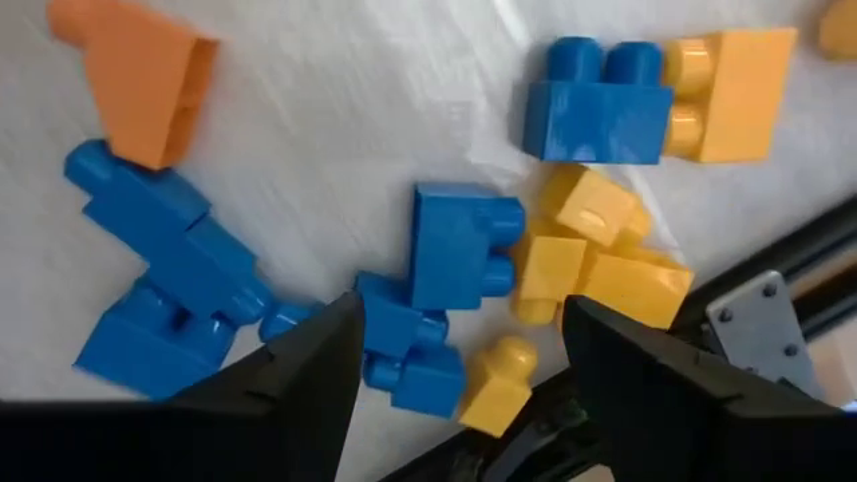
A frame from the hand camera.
If a hook dragged the small blue block seen at (156, 348) horizontally until it reached the nearer side edge of the picture, would it move right or left?
left
If the yellow block seen at (727, 66) got shoved away from the small blue block seen at (156, 348), would it move to the right from the camera's view?
yes
Sliding the yellow block seen at (727, 66) straight sideways out of the frame, which way is the shorter trip, right or left?
right
